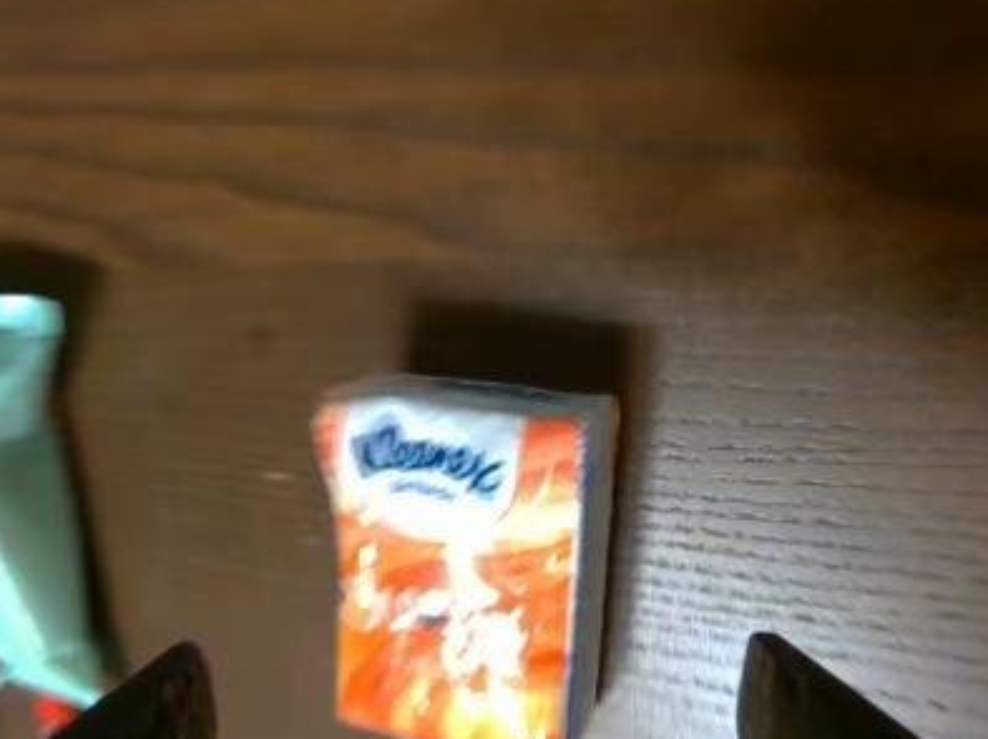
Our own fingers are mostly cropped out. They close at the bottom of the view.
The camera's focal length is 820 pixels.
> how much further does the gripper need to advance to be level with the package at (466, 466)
5.3 cm
